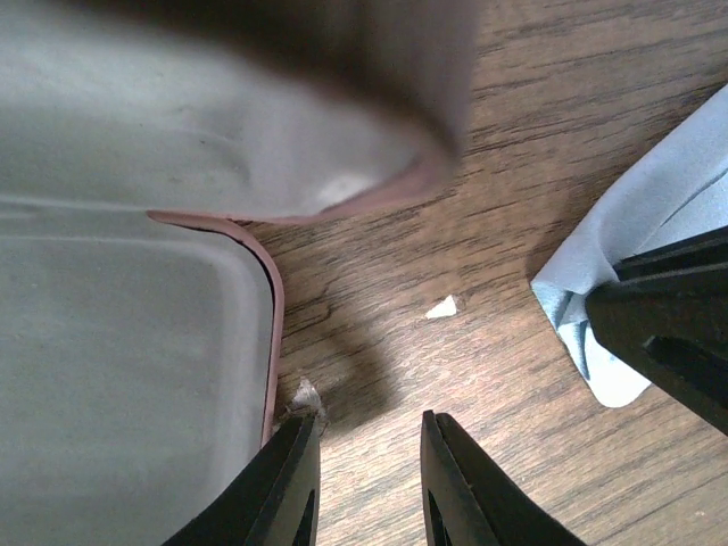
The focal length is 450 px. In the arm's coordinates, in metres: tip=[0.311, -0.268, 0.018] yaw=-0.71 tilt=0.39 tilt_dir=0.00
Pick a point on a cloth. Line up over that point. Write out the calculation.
Cloth: at (671, 198)
Spot straight below the gripper: (358, 416)
Offset right in the image ≈ 0.083 m
Offset up in the image ≈ 0.049 m
Image right, in the arm's axes = (cos(yaw), sin(yaw)) = (cos(-0.71), sin(-0.71)) = (0.758, -0.652)
Image up, in the arm's axes = (-sin(yaw), cos(yaw)) = (0.652, 0.758)
Move = offset right × image right + offset up × image up = 0.083 × (0.758, -0.652) + 0.049 × (0.652, 0.758) = (0.095, -0.017) m
New position = tip + move = (0.311, -0.268) + (0.095, -0.017) = (0.406, -0.285) m
Length of the move = √(0.095² + (-0.017)²) = 0.097 m
Lined up to begin with (within 0.02 m)? 0.097 ≥ 0.02, so no
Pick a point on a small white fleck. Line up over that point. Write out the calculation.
Small white fleck: at (446, 307)
Spot straight below the gripper: (358, 416)
Offset right in the image ≈ 0.022 m
Offset up in the image ≈ 0.024 m
Image right, in the arm's axes = (cos(yaw), sin(yaw)) = (cos(-0.71), sin(-0.71)) = (0.758, -0.652)
Image up, in the arm's axes = (-sin(yaw), cos(yaw)) = (0.652, 0.758)
Move = offset right × image right + offset up × image up = 0.022 × (0.758, -0.652) + 0.024 × (0.652, 0.758) = (0.032, 0.004) m
New position = tip + move = (0.311, -0.268) + (0.032, 0.004) = (0.343, -0.264) m
Length of the move = √(0.032² + 0.004²) = 0.032 m
Lined up to begin with (within 0.02 m)? 0.032 ≥ 0.02, so no
